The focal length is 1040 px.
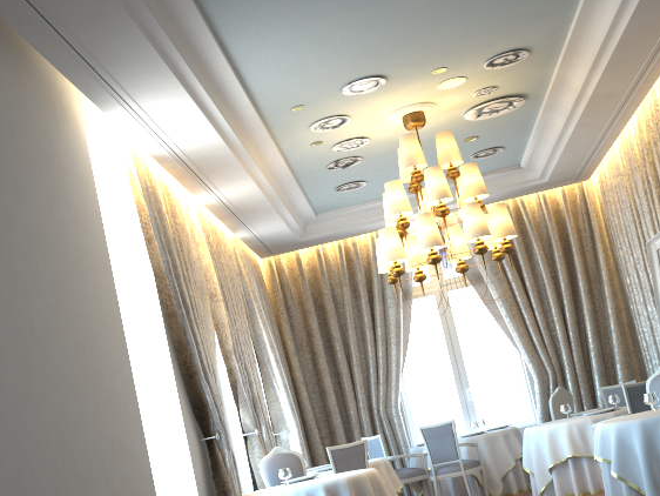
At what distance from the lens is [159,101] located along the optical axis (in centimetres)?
822

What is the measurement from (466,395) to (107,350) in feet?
30.2

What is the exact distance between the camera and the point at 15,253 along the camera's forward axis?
6068mm

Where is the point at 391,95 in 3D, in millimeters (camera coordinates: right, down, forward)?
(591, -1477, 10371)

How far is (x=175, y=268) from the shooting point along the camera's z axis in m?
9.73

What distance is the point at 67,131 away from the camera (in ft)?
25.6

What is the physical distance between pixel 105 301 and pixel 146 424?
6.51 ft

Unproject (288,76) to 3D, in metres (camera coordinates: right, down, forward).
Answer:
(-0.37, -1.48, 9.16)

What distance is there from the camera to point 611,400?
40.5 ft

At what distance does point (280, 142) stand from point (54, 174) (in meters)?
4.11

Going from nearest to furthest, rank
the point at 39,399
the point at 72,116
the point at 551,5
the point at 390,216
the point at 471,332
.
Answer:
the point at 39,399 → the point at 72,116 → the point at 551,5 → the point at 390,216 → the point at 471,332

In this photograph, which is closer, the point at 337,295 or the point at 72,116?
the point at 72,116

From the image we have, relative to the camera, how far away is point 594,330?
50.0 feet

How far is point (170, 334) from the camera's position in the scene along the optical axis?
9.53 m

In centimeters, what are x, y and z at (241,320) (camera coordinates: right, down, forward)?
(-108, 88, 1258)

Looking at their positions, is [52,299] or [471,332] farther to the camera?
[471,332]

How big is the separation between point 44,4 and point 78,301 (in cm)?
201

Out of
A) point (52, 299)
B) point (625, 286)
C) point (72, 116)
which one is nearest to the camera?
point (52, 299)

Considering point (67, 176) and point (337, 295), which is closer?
point (67, 176)

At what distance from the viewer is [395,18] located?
27.7ft

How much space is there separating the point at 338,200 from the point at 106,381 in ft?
24.6

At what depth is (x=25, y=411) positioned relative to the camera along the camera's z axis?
560 cm

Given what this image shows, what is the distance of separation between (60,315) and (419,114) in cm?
539
